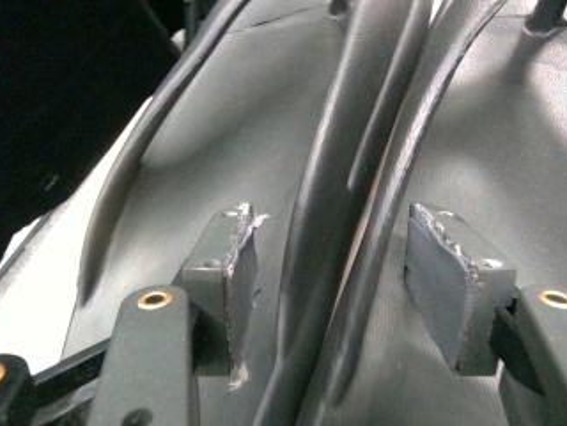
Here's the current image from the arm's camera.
which is deeper point (346, 267) or point (0, 329)

point (0, 329)

What's the distance to point (289, 89) from the camera position in inches? Roughly is fine.

7 inches

Is point (342, 236) nearer to the point the photo was taken from than point (132, 368)? Write 1 for yes and 0 for no.

0

Give an estimate of the distance between point (280, 165) and point (335, 343). Give it in inches. Roughly is fine.

3 inches

